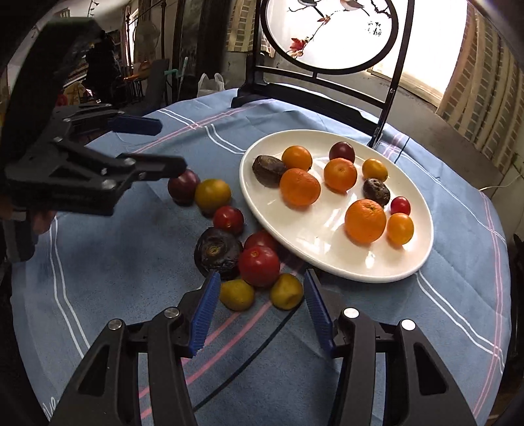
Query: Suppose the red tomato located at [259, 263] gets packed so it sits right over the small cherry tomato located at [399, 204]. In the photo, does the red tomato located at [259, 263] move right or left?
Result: Right.
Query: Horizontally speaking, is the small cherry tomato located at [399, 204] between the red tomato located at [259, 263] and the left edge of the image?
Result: No.
